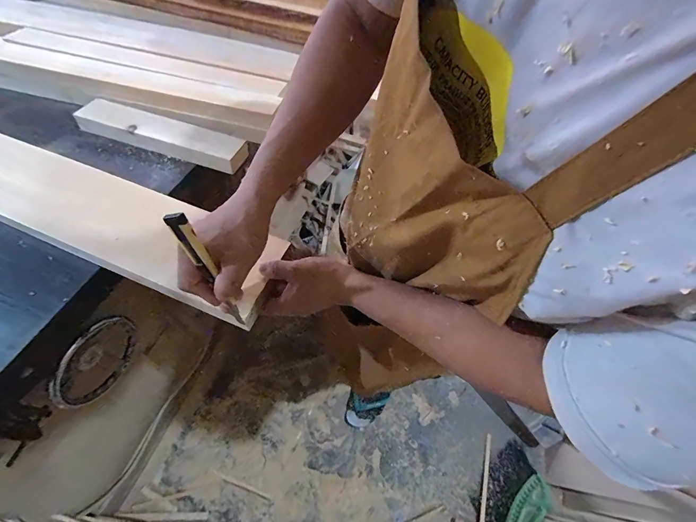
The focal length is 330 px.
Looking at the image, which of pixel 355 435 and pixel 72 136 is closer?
pixel 72 136

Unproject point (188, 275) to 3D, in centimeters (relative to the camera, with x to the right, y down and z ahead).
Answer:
(-16.5, 1.5, 34.4)

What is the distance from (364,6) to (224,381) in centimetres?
120.2

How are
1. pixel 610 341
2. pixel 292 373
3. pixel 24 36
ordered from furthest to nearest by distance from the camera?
pixel 292 373 > pixel 24 36 > pixel 610 341

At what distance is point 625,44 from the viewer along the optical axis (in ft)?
0.430

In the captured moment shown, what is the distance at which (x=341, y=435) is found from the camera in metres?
1.130

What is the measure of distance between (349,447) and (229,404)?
0.442m

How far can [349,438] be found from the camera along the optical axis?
1.124 m

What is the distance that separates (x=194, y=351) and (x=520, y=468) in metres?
1.129

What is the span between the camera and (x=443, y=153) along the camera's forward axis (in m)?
0.192

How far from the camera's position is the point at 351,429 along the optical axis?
113.8 cm

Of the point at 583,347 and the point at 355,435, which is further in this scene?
the point at 355,435

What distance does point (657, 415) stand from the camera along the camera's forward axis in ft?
0.640

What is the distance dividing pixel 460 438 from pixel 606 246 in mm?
1210

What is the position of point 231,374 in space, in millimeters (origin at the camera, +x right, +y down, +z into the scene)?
(-428, 417, 1220)

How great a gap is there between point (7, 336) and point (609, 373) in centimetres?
61.5

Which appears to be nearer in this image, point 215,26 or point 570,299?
point 570,299

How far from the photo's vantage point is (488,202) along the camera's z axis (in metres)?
0.200

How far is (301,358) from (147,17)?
3.673 ft

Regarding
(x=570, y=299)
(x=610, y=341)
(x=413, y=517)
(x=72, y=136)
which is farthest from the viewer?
(x=413, y=517)

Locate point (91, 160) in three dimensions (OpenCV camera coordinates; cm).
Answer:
(-43.7, -17.1, 56.8)

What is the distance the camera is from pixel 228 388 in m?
1.195

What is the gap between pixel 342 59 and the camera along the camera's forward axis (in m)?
0.353
